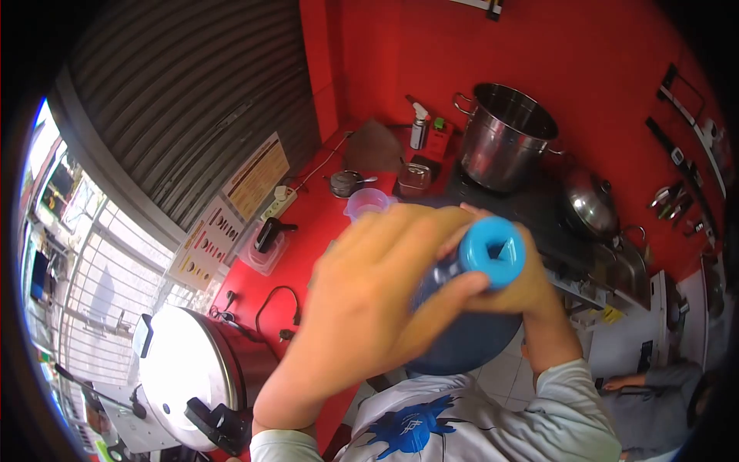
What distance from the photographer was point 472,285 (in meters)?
0.131

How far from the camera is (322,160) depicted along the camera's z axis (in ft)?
3.456

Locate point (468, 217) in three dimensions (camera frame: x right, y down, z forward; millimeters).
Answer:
(55, -15, 143)

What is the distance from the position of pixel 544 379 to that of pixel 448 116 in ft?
3.471

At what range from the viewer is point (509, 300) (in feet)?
0.650

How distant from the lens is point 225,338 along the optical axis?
0.417 metres

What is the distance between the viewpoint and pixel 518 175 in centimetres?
70.6

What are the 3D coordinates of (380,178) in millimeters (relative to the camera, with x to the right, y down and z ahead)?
(-4, -269, 1010)

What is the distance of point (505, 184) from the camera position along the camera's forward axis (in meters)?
0.761

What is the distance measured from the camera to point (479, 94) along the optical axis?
23.71 inches

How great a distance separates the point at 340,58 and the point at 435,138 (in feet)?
2.034

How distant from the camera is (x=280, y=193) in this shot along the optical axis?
882mm

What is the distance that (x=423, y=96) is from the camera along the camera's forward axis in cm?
92.3

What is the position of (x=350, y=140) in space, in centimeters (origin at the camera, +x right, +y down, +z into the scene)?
(-15.6, -49.9, 111.0)
